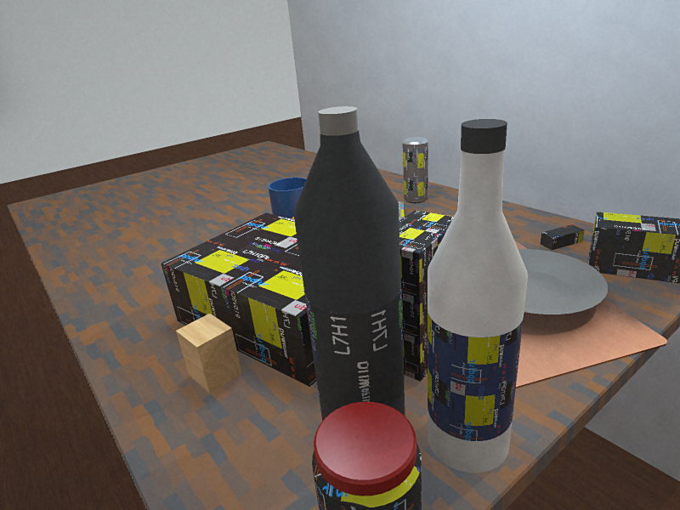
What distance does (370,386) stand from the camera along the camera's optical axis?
42.4cm

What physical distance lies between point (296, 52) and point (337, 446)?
5.210 feet

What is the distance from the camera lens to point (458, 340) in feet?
1.19

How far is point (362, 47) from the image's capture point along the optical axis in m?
1.39

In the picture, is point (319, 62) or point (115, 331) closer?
point (115, 331)

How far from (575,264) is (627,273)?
0.244 ft

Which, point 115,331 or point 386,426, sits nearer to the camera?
point 386,426

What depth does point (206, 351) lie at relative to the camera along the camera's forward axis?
20.60 inches

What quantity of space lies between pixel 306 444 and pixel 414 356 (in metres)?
0.15

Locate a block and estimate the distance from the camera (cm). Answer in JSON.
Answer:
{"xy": [209, 352], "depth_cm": 52.6}

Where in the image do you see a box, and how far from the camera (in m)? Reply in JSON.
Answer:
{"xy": [562, 237], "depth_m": 0.776}

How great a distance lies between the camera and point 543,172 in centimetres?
107.6

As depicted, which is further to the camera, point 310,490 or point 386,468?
point 310,490

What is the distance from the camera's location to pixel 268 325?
538 millimetres

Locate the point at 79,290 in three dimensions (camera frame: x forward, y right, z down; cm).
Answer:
(79.7, -44.2, 6.0)

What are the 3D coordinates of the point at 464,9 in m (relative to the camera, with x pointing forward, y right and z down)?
(1.093, 0.290, -0.571)

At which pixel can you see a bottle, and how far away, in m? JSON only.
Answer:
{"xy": [351, 270], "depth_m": 0.370}

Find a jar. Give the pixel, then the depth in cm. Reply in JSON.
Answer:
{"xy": [366, 460], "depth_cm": 31.5}

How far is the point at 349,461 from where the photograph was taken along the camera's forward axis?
31.5cm

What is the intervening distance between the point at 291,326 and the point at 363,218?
20.0 cm

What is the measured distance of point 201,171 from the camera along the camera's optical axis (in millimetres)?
1411
